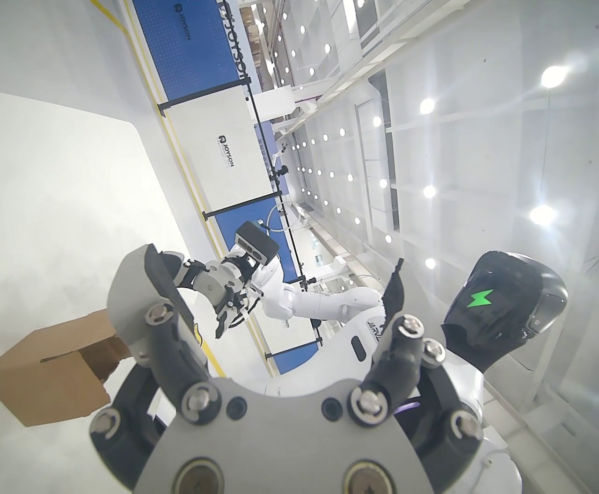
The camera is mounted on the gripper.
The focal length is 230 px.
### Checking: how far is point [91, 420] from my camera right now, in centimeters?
29.0 centimeters.

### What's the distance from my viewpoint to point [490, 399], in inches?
142.5 inches.

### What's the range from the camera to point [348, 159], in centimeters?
659.8 centimeters.

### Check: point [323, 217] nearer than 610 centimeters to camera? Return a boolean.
False

